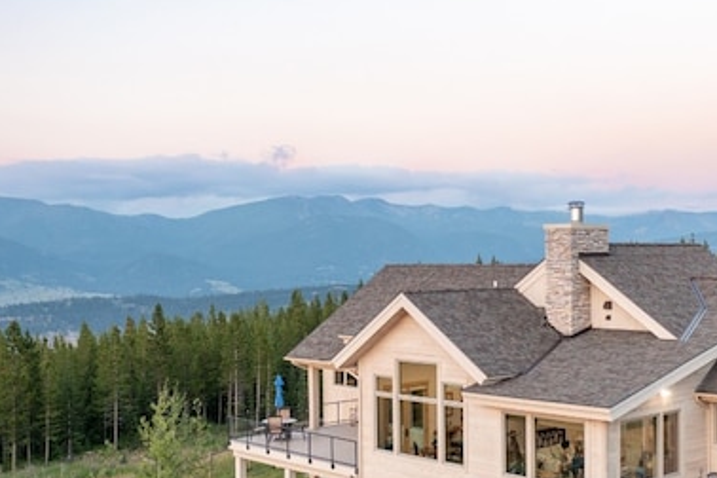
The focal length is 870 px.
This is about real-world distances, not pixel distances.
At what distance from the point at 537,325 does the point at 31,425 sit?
40825 millimetres

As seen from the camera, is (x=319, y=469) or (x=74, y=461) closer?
(x=319, y=469)

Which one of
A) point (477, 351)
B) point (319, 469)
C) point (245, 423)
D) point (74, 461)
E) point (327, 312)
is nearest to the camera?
point (477, 351)

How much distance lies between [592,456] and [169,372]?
4379 cm

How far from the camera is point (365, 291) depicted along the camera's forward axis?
29.4 metres

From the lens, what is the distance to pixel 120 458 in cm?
4723

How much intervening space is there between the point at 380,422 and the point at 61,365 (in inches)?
1557

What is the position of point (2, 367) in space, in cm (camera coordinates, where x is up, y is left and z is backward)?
(-741, 2024, -5204)

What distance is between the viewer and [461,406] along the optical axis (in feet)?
59.5

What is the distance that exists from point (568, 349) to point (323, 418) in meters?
10.4

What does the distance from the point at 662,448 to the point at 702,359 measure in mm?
1998

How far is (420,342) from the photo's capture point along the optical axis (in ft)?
62.3

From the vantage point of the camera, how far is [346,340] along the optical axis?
25726 millimetres

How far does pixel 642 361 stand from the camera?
17030 mm

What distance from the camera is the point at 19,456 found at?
174 feet

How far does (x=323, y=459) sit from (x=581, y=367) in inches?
286

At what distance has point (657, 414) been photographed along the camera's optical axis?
16.4 metres

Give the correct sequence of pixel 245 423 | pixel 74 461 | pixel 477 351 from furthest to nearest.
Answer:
pixel 74 461
pixel 245 423
pixel 477 351

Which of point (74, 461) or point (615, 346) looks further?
point (74, 461)

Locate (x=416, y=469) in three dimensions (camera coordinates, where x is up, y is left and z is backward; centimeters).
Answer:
(-508, -127, -1895)

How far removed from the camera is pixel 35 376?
177ft

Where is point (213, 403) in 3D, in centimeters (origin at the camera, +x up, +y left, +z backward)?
(-1086, 949, -5831)

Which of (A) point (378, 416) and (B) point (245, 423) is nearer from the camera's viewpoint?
(A) point (378, 416)
